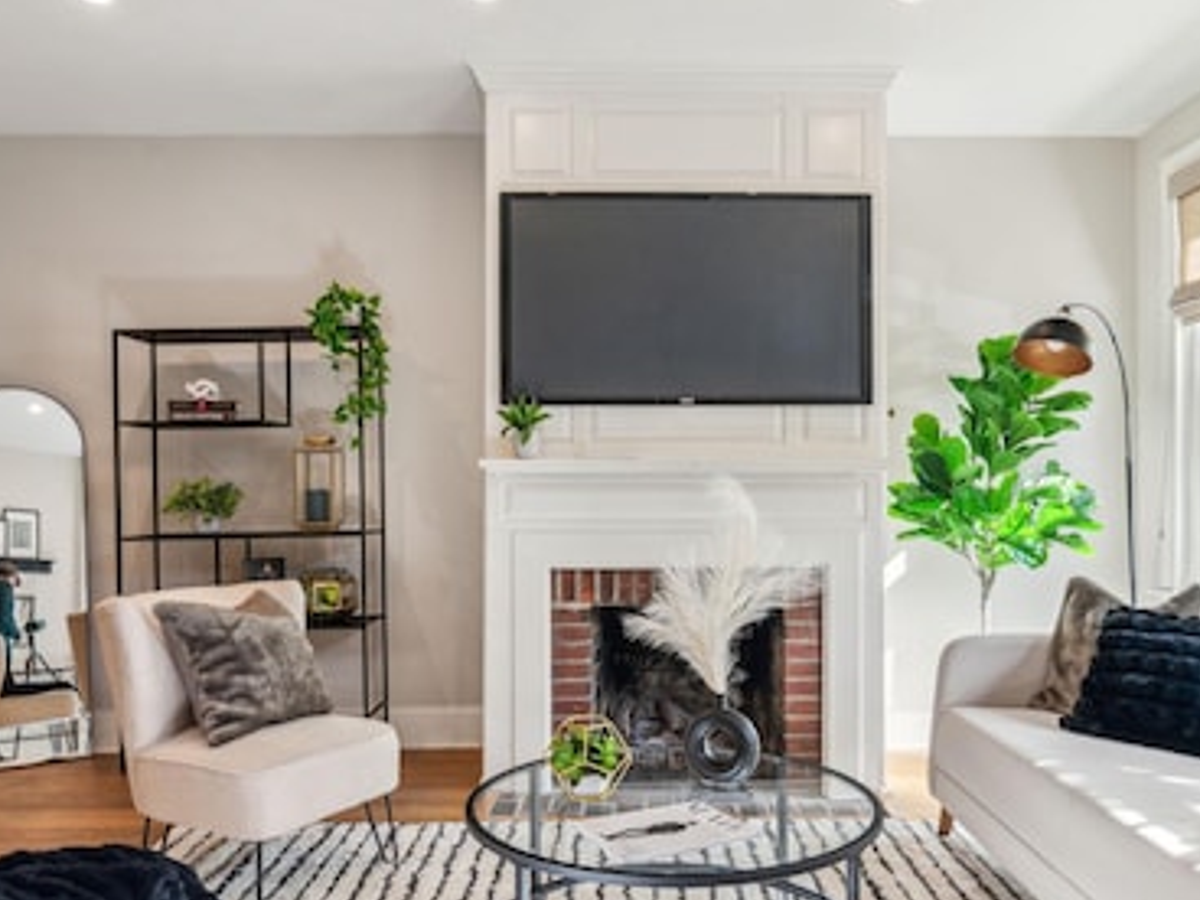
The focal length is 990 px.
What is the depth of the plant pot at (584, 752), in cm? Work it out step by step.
Endpoints: (547, 757), (631, 757)
Physical size ≈ 19.1 cm
Size in pixels = 631 − 547 = 84 px
Distance from the camera = focal length × physical size ÷ size in pixels = 990 × 19.1 ÷ 84 = 225.1 cm
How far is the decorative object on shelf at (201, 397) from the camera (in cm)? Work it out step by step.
Endpoints: (165, 404), (238, 404)
Physical size ≈ 29.1 cm
Size in pixels = 238 − 165 = 73 px
Distance from the camera = focal length × physical size ÷ size in pixels = 990 × 29.1 ÷ 73 = 394.6 cm
